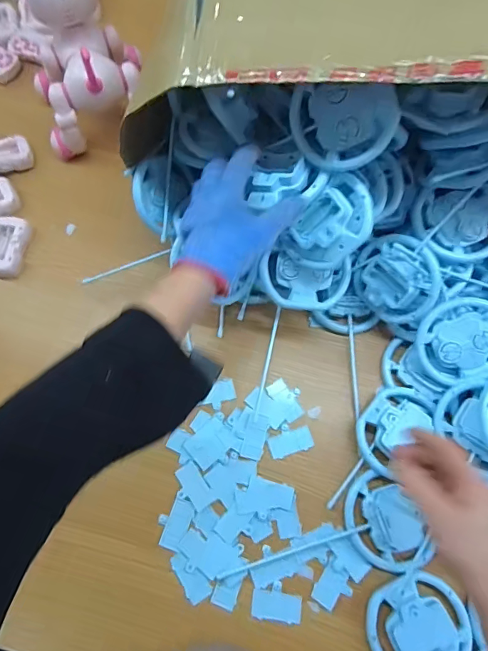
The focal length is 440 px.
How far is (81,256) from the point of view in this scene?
26.06 inches

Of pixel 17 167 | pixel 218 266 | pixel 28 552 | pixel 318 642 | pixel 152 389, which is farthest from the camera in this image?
pixel 17 167

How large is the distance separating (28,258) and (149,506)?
0.382 meters

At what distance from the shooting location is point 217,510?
0.513 meters

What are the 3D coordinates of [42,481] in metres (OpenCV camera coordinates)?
(-0.133, 0.102, 0.290)

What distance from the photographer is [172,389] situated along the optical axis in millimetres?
352

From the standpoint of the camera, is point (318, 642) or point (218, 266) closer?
point (218, 266)

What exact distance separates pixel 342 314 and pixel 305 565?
299mm

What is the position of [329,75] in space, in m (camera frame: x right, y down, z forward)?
(0.069, -0.202, 0.347)

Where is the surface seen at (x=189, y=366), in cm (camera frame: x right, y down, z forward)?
(-4.4, 3.3, 35.8)

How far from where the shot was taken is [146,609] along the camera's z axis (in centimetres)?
49.5

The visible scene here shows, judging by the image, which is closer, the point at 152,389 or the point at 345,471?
the point at 152,389

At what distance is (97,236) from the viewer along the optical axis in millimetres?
664

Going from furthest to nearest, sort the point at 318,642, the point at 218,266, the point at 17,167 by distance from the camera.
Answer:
the point at 17,167 > the point at 318,642 > the point at 218,266

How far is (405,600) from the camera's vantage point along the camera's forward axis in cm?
47.3

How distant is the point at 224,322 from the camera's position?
58.9 cm

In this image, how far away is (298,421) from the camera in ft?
1.792

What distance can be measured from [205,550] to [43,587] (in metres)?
0.182

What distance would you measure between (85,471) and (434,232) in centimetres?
43.7

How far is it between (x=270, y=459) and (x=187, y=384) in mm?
224

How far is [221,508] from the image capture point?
1.686 ft

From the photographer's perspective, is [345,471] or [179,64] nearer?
[179,64]

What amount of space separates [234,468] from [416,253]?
12.82 inches
